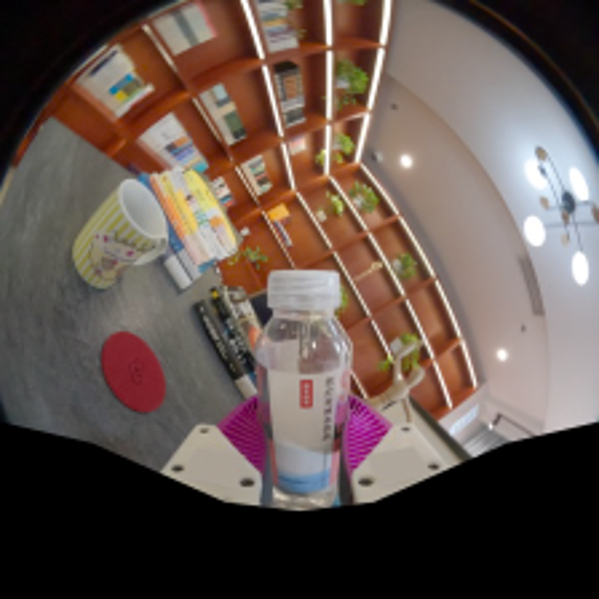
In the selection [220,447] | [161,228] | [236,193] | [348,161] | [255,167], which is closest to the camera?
[220,447]

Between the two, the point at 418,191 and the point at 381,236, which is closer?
the point at 418,191

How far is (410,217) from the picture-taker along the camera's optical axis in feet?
7.649

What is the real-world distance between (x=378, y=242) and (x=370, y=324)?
3.009ft

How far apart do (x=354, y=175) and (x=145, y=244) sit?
2.838 metres

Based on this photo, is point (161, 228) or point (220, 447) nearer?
point (220, 447)

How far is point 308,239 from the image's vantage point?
2.524 m

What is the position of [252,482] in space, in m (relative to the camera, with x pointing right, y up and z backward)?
(-0.017, -0.065, -0.061)

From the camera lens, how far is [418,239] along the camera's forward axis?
232.4cm

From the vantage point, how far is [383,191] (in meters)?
2.341

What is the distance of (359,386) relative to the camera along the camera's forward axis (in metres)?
2.419

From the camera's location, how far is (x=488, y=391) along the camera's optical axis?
2.132 metres

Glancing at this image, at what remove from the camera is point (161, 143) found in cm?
100.4

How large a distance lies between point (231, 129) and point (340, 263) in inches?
65.35

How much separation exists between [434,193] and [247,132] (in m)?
1.793

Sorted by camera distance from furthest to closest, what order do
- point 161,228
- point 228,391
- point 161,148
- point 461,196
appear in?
point 461,196, point 161,148, point 228,391, point 161,228

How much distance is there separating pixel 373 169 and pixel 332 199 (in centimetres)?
68.7

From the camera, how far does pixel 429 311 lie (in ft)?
7.868

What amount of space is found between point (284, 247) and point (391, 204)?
1.302 metres

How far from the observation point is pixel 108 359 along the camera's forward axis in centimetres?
15.2

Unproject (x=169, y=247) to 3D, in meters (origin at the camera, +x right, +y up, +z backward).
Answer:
(-0.223, 0.086, -0.345)

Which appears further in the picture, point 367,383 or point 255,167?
point 367,383

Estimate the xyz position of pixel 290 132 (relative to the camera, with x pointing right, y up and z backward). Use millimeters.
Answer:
(-87, 1329, -1523)
